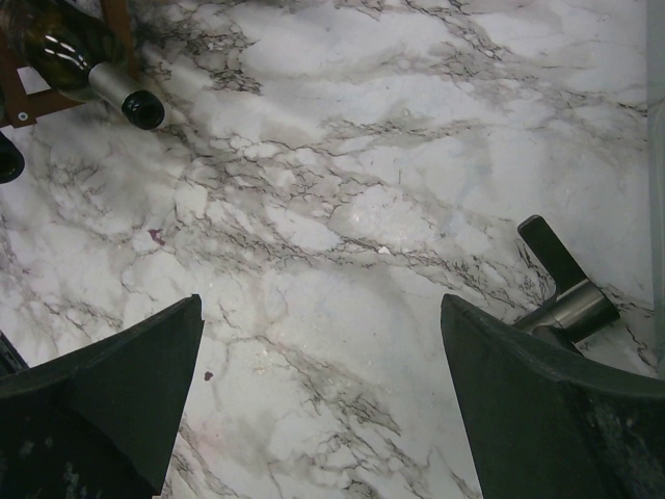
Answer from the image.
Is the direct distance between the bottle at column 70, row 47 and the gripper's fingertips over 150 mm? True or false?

true

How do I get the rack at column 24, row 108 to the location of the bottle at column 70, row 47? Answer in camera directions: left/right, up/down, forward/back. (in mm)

68 mm to the right, then 37 mm up, then 39 mm back

